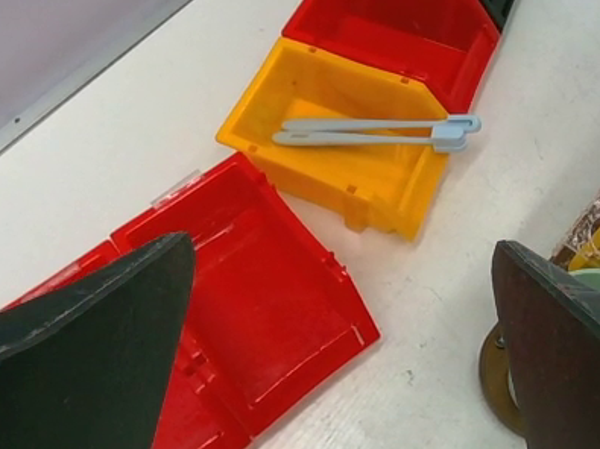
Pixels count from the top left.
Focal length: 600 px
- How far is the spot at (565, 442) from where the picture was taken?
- about 95 mm
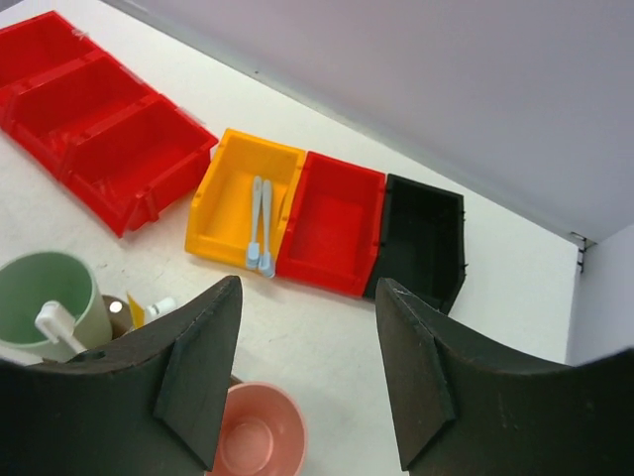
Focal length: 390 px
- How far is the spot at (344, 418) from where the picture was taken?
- about 469 mm
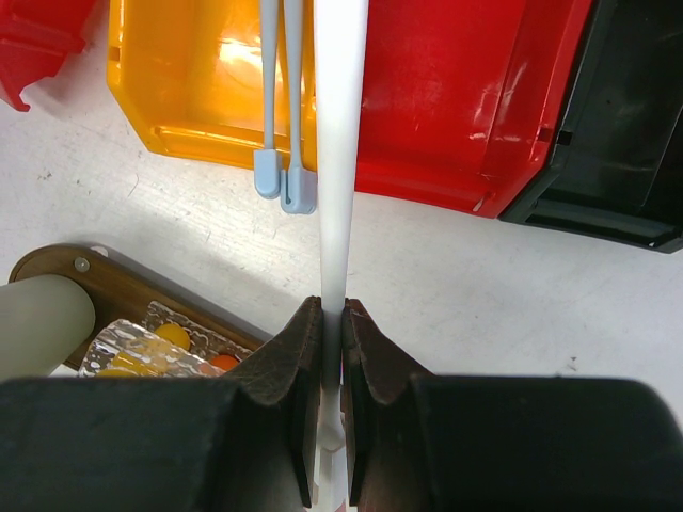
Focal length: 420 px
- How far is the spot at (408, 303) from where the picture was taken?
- about 335 mm
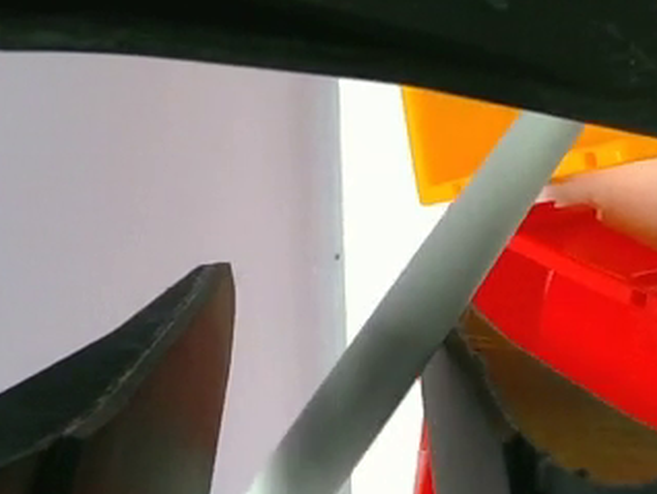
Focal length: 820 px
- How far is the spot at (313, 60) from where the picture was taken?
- about 71 mm
